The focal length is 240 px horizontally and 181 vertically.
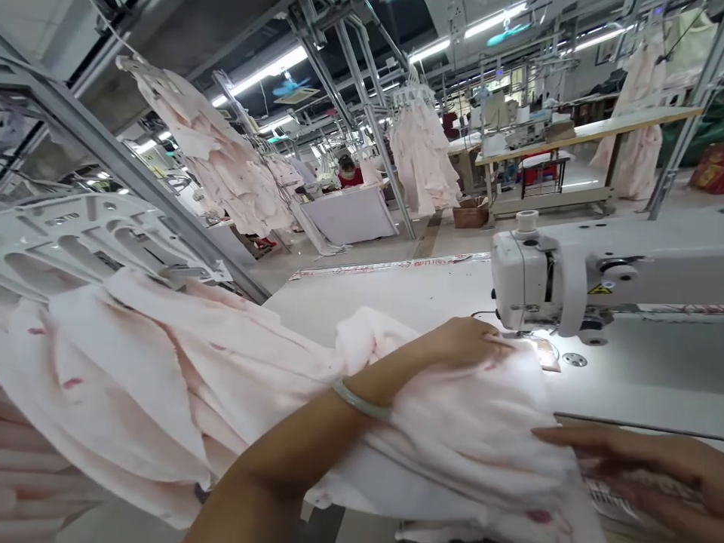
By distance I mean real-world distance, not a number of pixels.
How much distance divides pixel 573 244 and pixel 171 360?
40.7 cm

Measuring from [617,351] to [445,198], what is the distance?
7.568 ft

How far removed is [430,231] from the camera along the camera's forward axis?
2584 millimetres

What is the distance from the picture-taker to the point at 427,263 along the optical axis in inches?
23.97

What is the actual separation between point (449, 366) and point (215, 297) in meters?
0.326

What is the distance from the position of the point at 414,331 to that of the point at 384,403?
0.151m

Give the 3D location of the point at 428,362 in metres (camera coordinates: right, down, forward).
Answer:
(0.072, 0.130, 0.254)

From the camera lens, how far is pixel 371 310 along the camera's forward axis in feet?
1.451

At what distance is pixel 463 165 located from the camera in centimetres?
306.1

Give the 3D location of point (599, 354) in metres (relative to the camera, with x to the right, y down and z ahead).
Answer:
(0.295, 0.136, 0.288)

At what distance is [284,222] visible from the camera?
107.79 inches

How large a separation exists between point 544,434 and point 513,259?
0.183 m

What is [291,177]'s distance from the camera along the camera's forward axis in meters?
2.626

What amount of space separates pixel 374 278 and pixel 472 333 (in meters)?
0.350

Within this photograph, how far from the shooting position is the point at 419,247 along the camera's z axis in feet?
7.712

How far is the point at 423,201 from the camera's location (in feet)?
7.246

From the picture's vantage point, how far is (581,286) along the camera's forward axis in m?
0.150

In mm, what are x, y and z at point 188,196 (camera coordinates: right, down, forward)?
(-3080, -1750, 4196)
